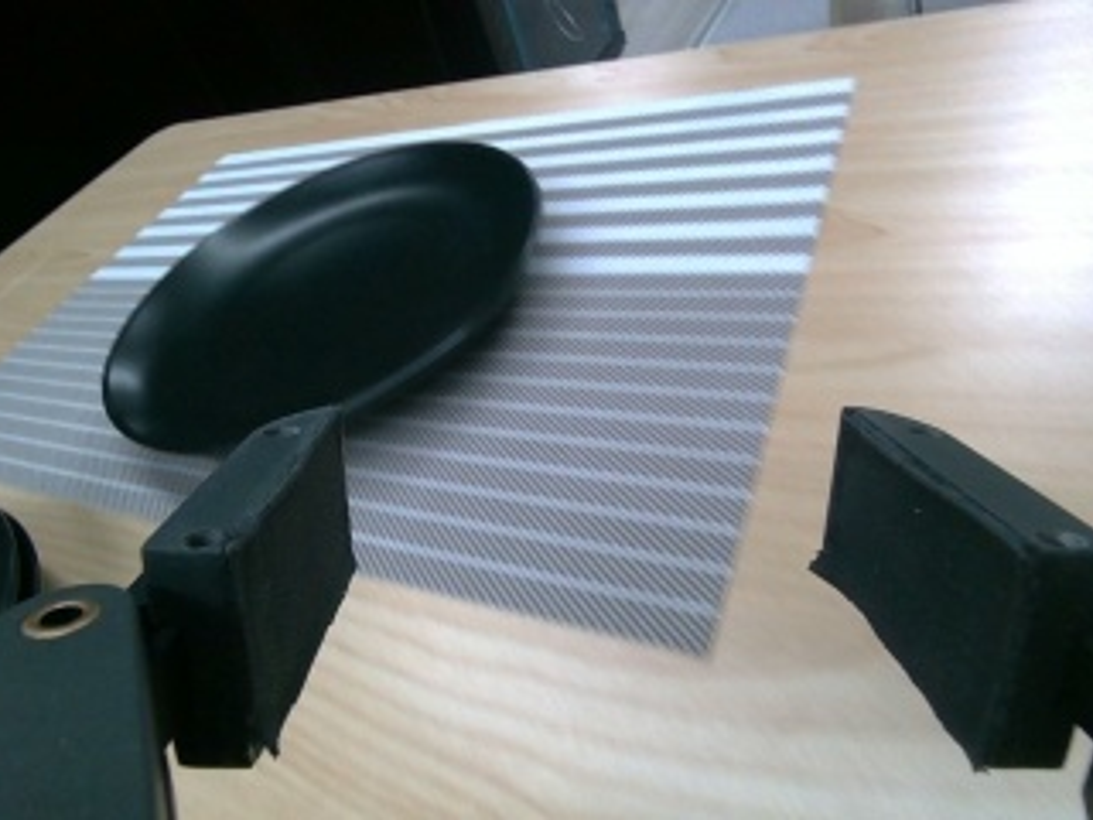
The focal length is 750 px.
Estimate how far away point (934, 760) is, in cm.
15.6
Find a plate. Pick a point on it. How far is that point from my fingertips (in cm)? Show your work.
Where the fingertips would meet: at (586, 452), depth ≈ 11.2 cm
Plate: at (326, 298), depth ≈ 35.9 cm
Forward = object depth - fingertip depth = 35.9 - 11.2 = 24.7 cm
Right of the fingertips ≈ -10.6 cm
Down from the fingertips ≈ -6.0 cm
Distance = √(forward² + right² + down²) = √(24.7² + (-10.6)² + (-6.0)²) = 27.5 cm
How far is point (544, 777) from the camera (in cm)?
18.0
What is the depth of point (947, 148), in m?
0.294
